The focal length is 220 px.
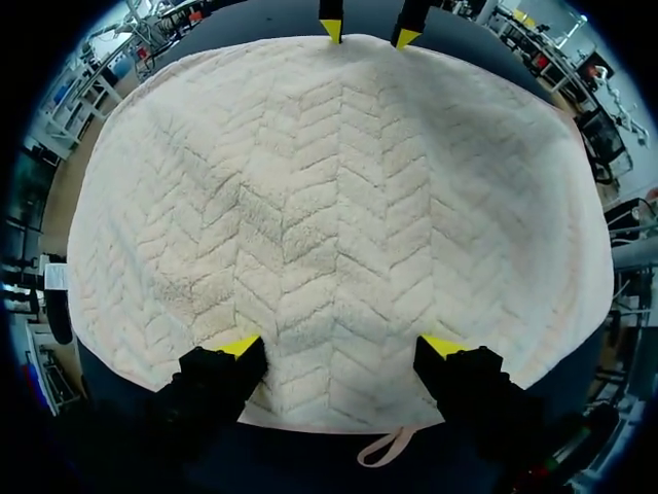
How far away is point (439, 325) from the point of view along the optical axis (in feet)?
0.33

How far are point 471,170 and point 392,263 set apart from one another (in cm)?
8.6

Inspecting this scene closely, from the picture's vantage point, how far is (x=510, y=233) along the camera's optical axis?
0.11 meters

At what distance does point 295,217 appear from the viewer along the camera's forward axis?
10.6 cm

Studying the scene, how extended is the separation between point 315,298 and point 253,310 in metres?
0.03

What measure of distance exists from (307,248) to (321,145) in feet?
0.20

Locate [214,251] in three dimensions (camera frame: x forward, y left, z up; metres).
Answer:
(0.102, 0.065, 0.002)

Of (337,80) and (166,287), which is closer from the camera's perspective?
(166,287)

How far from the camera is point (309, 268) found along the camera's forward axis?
103 millimetres

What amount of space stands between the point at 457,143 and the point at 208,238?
166mm

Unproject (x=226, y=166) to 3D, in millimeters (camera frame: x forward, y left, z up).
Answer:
(109, 66, 53)

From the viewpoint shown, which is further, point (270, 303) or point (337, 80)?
point (337, 80)

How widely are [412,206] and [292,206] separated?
0.06 m

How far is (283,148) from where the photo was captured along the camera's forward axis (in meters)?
0.11

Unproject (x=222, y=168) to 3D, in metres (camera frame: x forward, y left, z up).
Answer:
(0.109, 0.068, 0.052)

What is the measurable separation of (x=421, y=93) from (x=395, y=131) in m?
0.06

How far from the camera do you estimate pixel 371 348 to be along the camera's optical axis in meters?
0.10

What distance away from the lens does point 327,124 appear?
4.55 inches

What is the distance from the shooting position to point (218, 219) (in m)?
0.10

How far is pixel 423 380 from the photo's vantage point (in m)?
0.09
